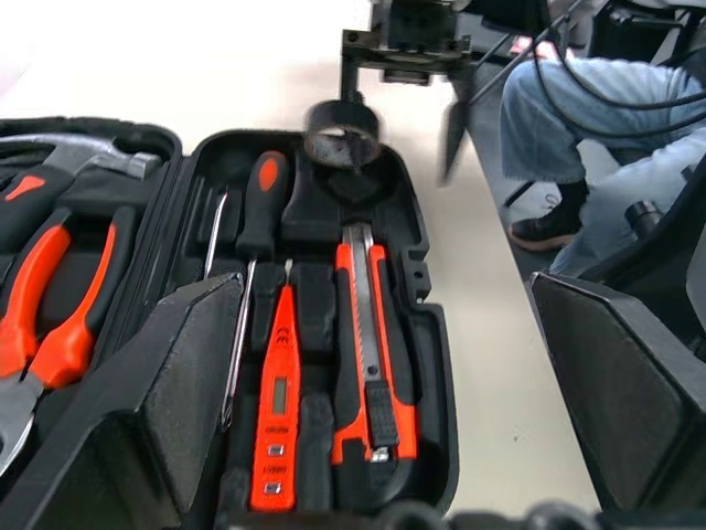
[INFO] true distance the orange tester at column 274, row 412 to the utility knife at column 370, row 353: 53 millimeters.
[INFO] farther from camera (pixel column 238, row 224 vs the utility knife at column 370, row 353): Pixel column 238, row 224.
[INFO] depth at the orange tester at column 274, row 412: 185 millimeters.
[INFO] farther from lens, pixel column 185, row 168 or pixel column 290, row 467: Pixel column 185, row 168.
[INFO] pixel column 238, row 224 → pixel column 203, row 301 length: 185 millimeters.
